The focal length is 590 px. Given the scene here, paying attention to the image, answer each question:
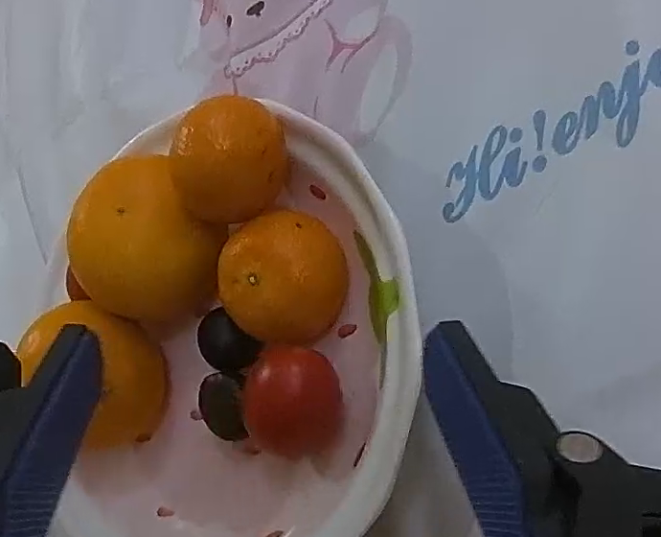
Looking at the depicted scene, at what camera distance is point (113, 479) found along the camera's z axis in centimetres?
23.8

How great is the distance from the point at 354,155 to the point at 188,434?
13.2cm

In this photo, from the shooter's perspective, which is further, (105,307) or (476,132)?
(105,307)

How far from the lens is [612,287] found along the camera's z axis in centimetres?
14.3

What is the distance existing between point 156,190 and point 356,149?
7.3cm

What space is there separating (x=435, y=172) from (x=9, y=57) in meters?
0.32

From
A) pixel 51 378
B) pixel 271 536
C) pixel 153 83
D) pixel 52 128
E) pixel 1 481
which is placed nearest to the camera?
pixel 1 481

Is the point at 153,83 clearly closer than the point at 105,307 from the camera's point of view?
No

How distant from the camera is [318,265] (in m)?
0.19

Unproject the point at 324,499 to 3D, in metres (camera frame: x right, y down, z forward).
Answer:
(-0.001, 0.075, 0.183)

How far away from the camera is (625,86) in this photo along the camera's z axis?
5.62 inches

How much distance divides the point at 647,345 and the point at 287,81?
159 millimetres

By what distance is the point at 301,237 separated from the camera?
0.19 metres

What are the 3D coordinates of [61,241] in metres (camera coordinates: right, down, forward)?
(-0.128, -0.011, 0.264)

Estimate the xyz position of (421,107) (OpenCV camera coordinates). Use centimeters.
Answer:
(3.0, -5.1, 18.5)

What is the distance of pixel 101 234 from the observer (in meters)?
0.20

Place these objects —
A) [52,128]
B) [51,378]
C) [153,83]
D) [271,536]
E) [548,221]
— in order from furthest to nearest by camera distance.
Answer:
[52,128] → [153,83] → [271,536] → [548,221] → [51,378]

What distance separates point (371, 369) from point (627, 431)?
0.270 ft

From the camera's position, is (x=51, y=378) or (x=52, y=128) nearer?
(x=51, y=378)

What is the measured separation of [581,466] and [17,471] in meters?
0.08

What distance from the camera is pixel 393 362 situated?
0.17 meters

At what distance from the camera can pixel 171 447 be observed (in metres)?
0.23

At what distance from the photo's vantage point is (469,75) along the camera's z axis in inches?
6.86
